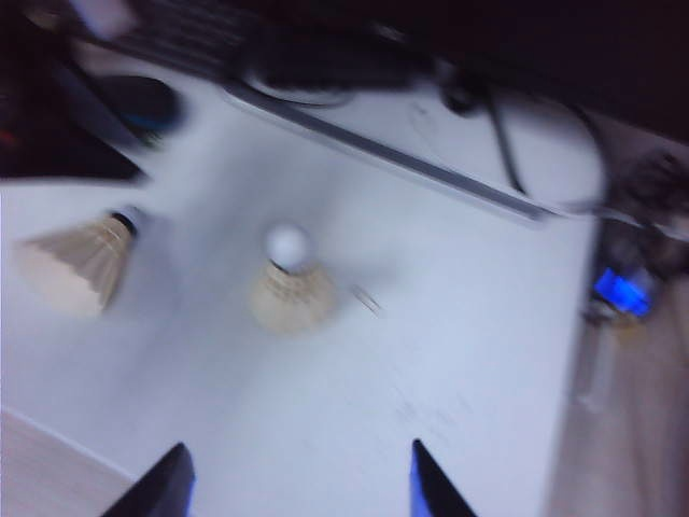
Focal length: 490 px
Along the gripper's axis, how far is the shuttlecock at <293, 293> ahead of the jaws (inches)?
7.7 in
is the shuttlecock at <293, 293> left of the jaws
yes
